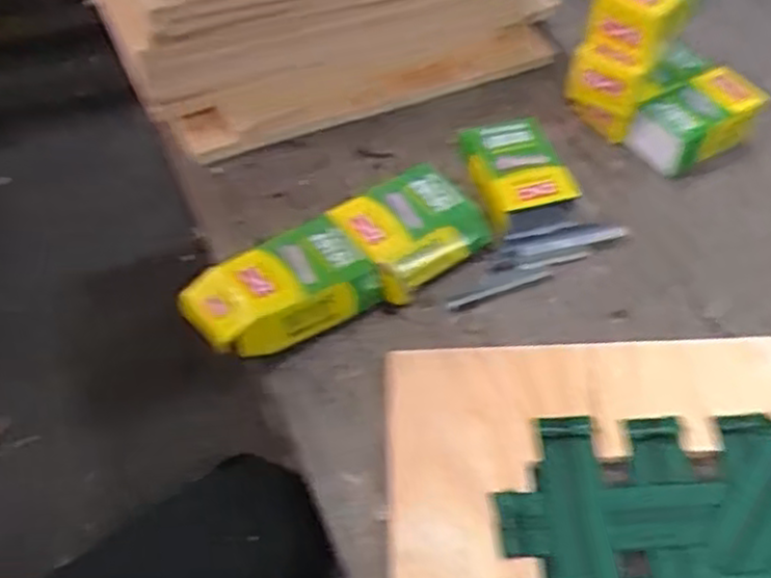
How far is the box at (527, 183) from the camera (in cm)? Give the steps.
Endpoints: (464, 130), (511, 229)
Real span ≈ 10.5 cm
Span in the image = √((511 − 464)² + (229 − 130)²) = 110 px
Focal length ≈ 790 px
Depth = focal length × real span / span in the image = 790 × 10.5 / 110 = 75.4 cm
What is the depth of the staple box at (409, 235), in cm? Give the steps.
Endpoints: (382, 290), (486, 219)
Real span ≈ 11.2 cm
Span in the image = √((486 − 382)² + (290 − 219)²) = 126 px
Depth = focal length × real span / span in the image = 790 × 11.2 / 126 = 70.2 cm
